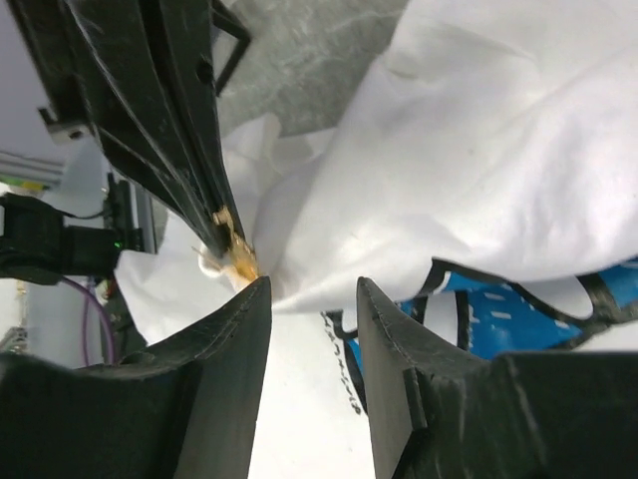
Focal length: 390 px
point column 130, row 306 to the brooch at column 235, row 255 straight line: 13 in
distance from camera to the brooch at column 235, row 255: 7 in
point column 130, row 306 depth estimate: 18 in
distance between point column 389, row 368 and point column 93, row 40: 6 in
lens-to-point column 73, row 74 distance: 6 in
